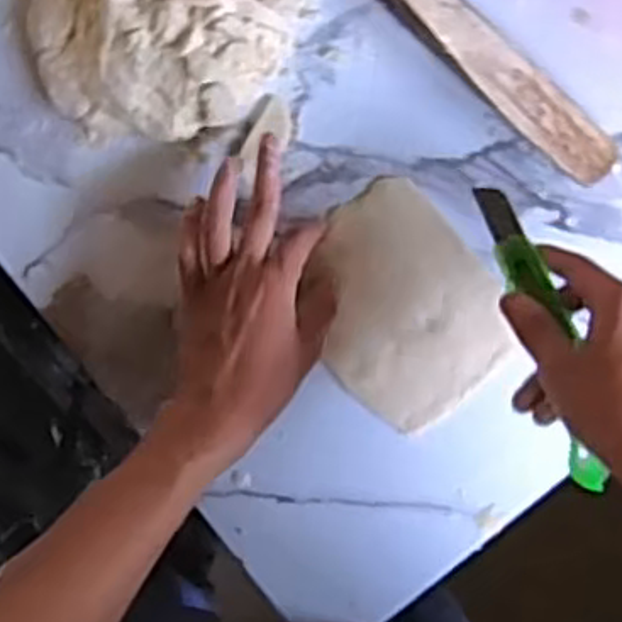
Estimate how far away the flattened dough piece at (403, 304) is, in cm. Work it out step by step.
Opposite edges: (329, 215), (478, 386)
Physical size ~ 14.3 cm
Size in pixels = sqrt((478 - 329)**2 + (386 - 215)**2) = 227 px
Focal length ~ 1030 px
Distance from the camera = focal length * physical size / size in pixels = 1030 * 14.3 / 227 = 64.9 cm
